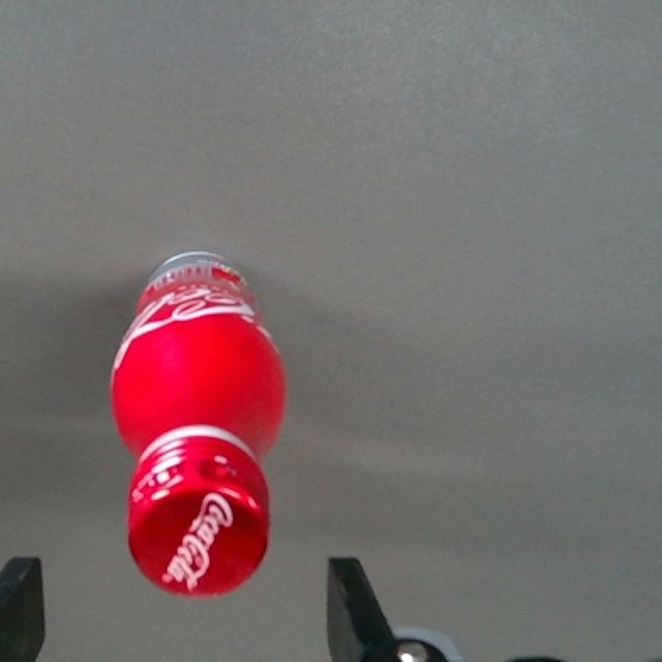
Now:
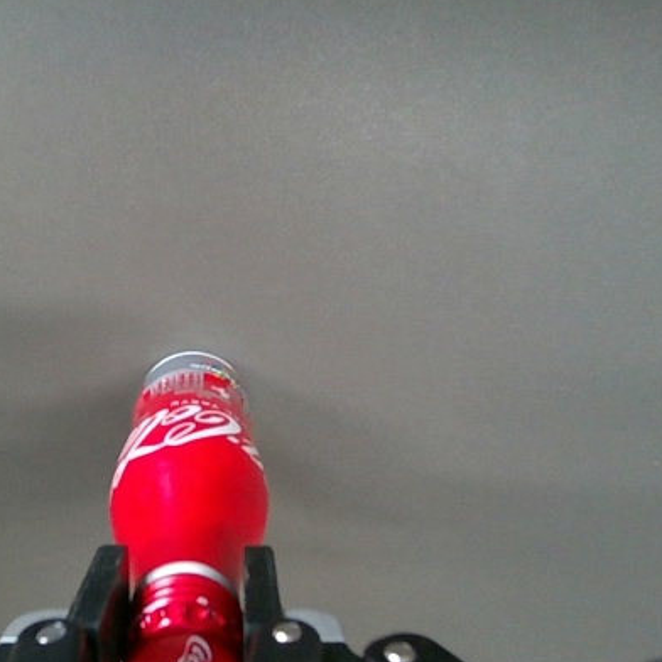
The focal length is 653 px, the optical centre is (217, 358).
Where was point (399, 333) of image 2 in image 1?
[422, 234]
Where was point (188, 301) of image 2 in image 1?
[196, 197]
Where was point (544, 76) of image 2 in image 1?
out of view
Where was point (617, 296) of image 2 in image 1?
[657, 194]
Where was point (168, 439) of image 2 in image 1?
[175, 315]
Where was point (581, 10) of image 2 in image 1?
out of view
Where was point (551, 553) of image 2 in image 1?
[575, 472]
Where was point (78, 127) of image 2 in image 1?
[76, 1]
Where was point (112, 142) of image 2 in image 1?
[113, 18]
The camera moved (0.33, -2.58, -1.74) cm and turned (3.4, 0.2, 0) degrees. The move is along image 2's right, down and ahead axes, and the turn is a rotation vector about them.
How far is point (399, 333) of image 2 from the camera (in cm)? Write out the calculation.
In image 1: (422, 234)
Lens distortion: small
Without the rotation = (422, 234) rotated by (-3.4, -0.2, 0) degrees = (418, 274)
Disparity in y = 274 - 333 = -59 px
Pixels from centre = 274 - 358 = -84 px
Depth = (focal length * move down - pixels from centre * move ahead) / disparity = (653 * (-2.58) - (-84) * (-1.74)) / (-59) = (-1684.74 - 146.16) / (-59) = -1830.9 / (-59) = 31.0 cm
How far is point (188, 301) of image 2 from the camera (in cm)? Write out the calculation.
In image 1: (196, 197)
Lens distortion: small
Without the rotation = (196, 197) rotated by (-3.4, -0.2, 0) degrees = (194, 238)
Disparity in y = 238 - 301 = -63 px
Pixels from centre = 238 - 358 = -120 px
Depth = (focal length * move down - pixels from centre * move ahead) / disparity = (653 * (-2.58) - (-120) * (-1.74)) / (-63) = (-1684.74 - 208.8) / (-63) = -1893.54 / (-63) = 30.1 cm
